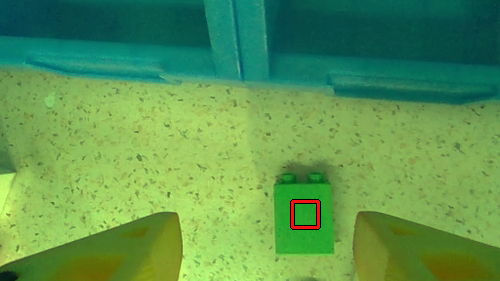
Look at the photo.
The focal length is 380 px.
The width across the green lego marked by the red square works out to 3 cm.
